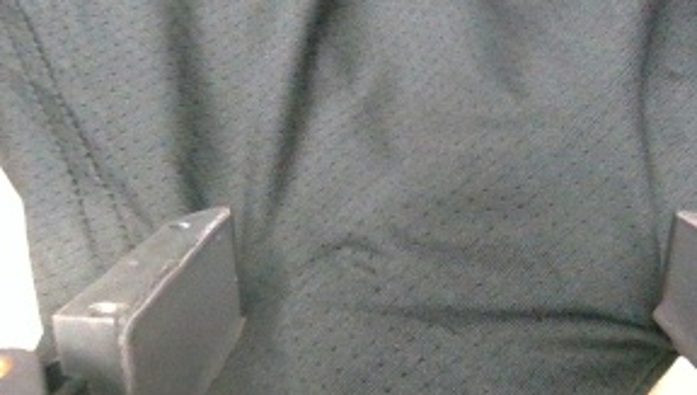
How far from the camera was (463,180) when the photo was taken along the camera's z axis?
0.12 metres

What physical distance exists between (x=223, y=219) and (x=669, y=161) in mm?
101

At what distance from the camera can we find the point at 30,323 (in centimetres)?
13.1

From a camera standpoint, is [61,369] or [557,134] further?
[557,134]

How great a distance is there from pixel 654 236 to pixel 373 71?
0.277 feet

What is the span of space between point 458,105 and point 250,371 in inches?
3.13

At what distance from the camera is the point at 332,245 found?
4.76 inches

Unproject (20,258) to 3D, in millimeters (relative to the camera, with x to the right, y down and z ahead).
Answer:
(-83, 15, 142)

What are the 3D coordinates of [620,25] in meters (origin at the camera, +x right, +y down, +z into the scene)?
(0.078, -0.049, 0.143)

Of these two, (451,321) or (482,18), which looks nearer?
(451,321)

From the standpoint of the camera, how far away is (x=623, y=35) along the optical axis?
0.465 feet

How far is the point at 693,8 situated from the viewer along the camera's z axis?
144mm

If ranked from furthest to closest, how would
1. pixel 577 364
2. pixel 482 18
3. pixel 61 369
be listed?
pixel 482 18, pixel 577 364, pixel 61 369

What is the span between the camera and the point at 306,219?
12.7 centimetres

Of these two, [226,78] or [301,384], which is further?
[226,78]

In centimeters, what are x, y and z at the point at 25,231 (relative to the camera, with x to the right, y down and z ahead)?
(-7.3, 0.8, 12.6)

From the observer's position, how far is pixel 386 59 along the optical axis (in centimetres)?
15.0

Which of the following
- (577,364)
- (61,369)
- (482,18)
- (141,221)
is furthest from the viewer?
(482,18)

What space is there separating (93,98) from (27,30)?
3.4cm

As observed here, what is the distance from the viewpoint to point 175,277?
73 millimetres

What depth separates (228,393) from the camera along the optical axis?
10.4 centimetres

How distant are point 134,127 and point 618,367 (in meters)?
0.12

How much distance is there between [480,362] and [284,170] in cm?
7.0
